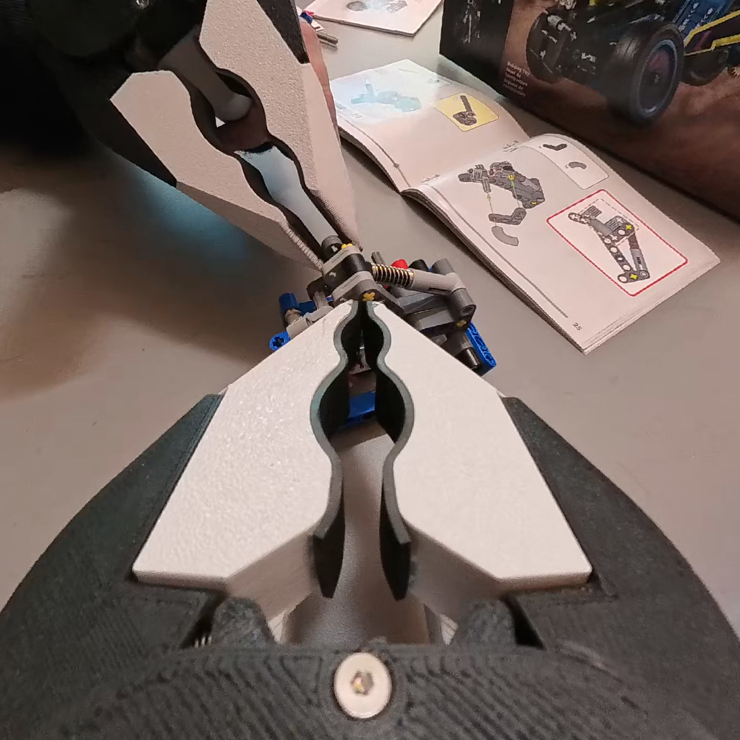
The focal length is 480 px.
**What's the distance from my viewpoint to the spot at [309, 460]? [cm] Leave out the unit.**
8.1

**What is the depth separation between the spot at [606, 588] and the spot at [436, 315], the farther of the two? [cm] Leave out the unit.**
11.4

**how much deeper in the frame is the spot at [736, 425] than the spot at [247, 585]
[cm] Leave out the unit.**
13.1

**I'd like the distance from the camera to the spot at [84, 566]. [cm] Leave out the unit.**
6.5

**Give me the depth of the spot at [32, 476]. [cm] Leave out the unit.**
17.8

